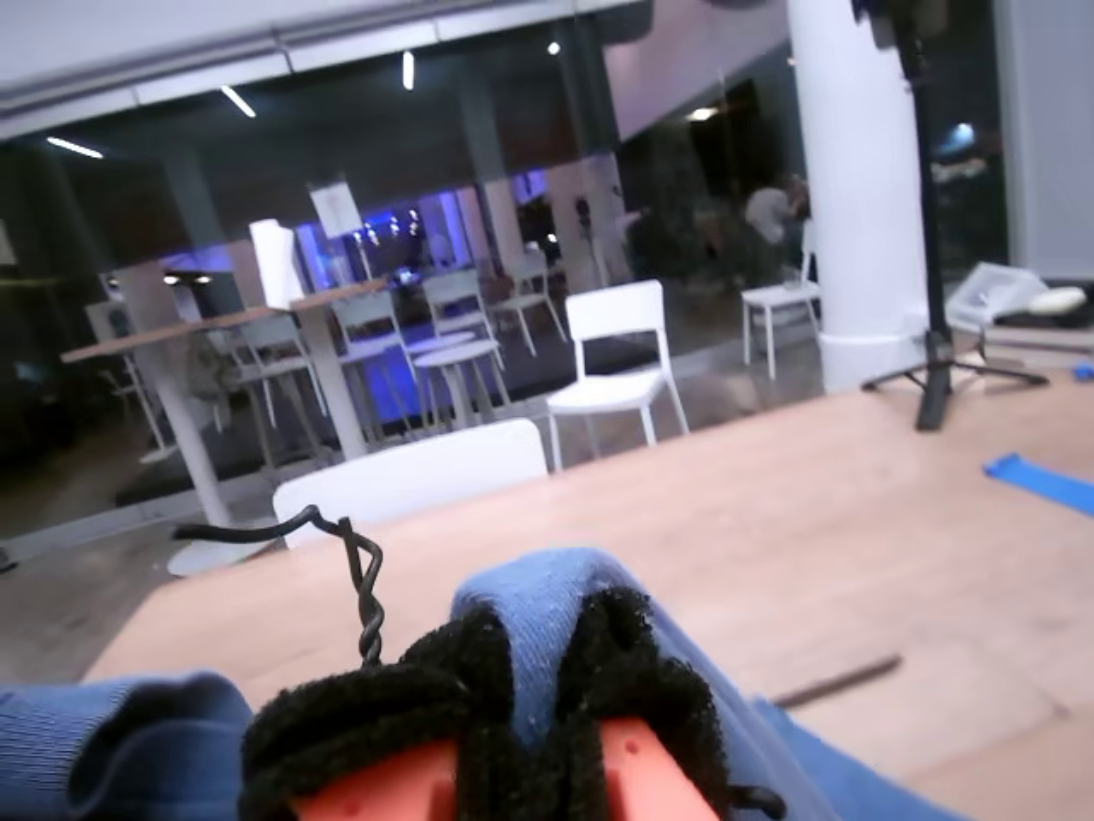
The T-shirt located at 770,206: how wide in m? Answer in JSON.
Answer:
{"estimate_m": 0.27}
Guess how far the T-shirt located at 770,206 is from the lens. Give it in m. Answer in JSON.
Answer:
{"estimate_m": 3.72}
